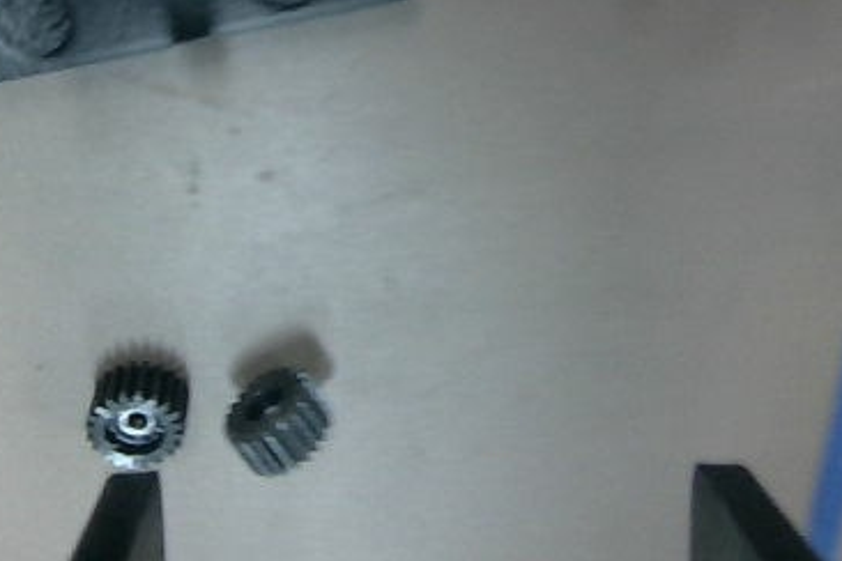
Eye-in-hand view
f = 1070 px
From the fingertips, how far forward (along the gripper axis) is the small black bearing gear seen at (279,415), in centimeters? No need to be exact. 7 cm
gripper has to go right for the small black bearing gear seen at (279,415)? no
